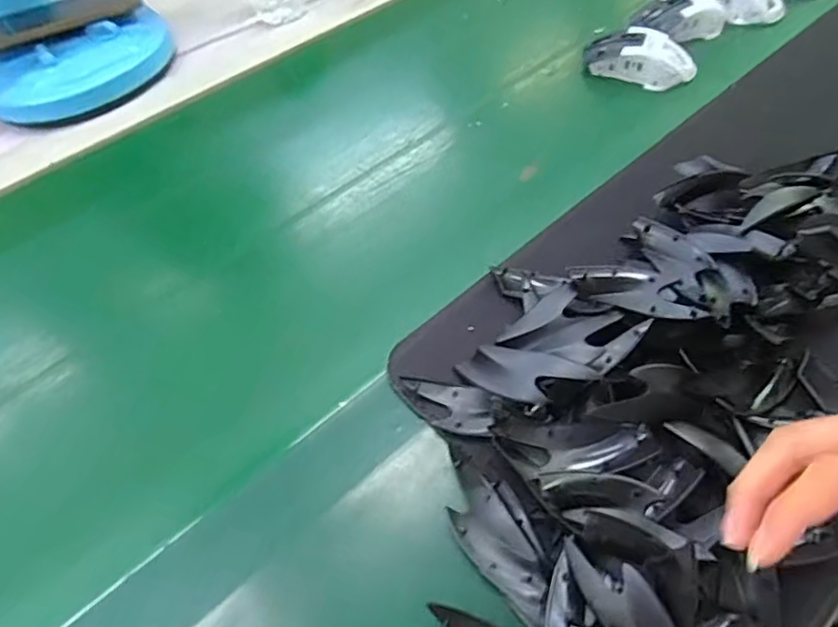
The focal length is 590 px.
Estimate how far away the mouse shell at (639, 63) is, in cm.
62.2
